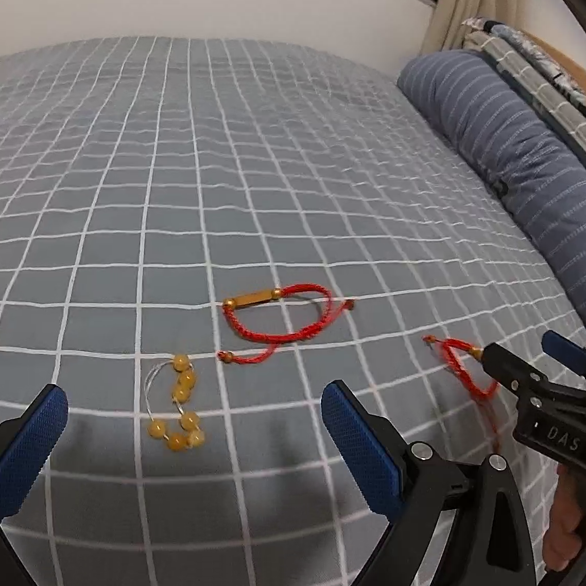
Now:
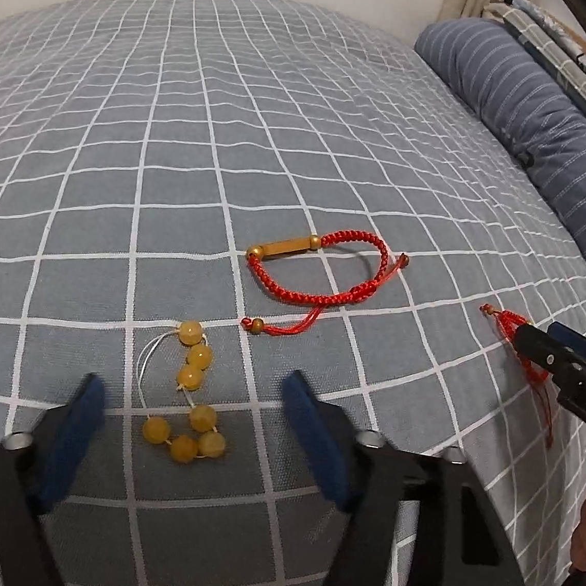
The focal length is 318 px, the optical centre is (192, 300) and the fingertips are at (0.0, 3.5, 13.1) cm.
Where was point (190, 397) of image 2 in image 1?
[181, 407]
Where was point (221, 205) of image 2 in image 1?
[205, 265]
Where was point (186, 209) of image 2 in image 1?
[178, 268]
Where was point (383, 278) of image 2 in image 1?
[330, 320]
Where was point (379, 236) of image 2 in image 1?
[332, 285]
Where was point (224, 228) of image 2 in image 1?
[207, 284]
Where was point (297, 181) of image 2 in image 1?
[268, 240]
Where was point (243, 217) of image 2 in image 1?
[222, 273]
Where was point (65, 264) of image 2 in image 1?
[88, 311]
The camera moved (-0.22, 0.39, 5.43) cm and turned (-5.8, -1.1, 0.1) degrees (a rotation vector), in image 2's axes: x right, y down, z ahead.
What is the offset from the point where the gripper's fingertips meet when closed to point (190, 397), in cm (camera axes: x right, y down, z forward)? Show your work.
In image 1: (181, 407)
Lens distortion: small
With the camera's turn undone = (181, 407) rotated by (5.8, 1.1, -0.1) degrees = (187, 372)
Shift in y = 372 - 397 = -25 px
Pixels from centre = 372 - 300 = 72 px
Depth = (focal length * move down - pixels from centre * move ahead) / shift = (318 * 0.39 - 72 * 5.43) / (-25) = (124.02 - 390.96) / (-25) = -266.94 / (-25) = 10.7 cm
Right of the camera = (x - centre x) * depth / focal length = (190 - 192) * 10.7 / 318 = -0.1 cm
Down from the camera = (y - centre y) * depth / focal length = (397 - 300) * 10.7 / 318 = 3.3 cm
Offset = (right, down, depth) - fingertips = (-0.1, 3.3, 10.7) - (0.0, 3.5, 13.1) = (-0.1, -0.2, -2.4) cm
Would the fingertips close on that exact spot? yes
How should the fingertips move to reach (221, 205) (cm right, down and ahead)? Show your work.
In image 1: (205, 265)
Lens distortion: too large to triangulate
Depth by eye: about 17.2 cm
Right of the camera: about 1.6 cm
Down from the camera: about -5.3 cm
Offset = (right, down, depth) - fingertips = (1.6, -5.3, 17.2) - (0.0, 3.5, 13.1) = (1.6, -8.8, 4.1) cm
Would the fingertips close on that exact spot? no
